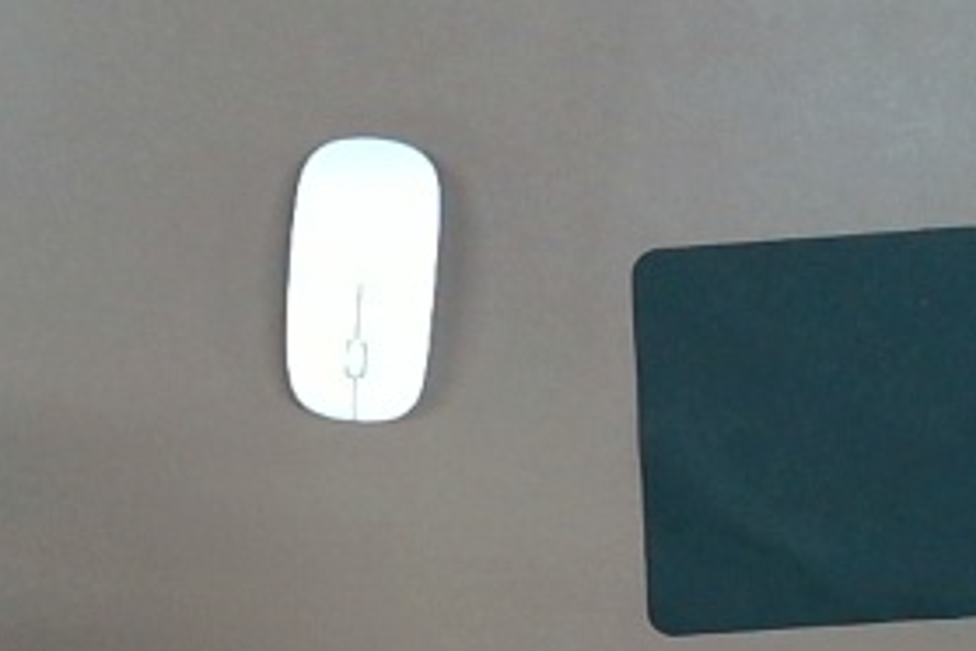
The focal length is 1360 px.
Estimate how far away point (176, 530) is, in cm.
57.7
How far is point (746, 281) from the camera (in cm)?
54.8
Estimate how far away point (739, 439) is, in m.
0.56
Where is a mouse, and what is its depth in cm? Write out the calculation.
Location: (365, 204)
Edges: (351, 422), (371, 139)
Size in the image = sqrt((371 - 351)**2 + (422 - 139)**2) = 284 px
Actual size ~ 11.3 cm
Distance = focal length * actual size / size in the image = 1360 * 11.3 / 284 = 54.1 cm
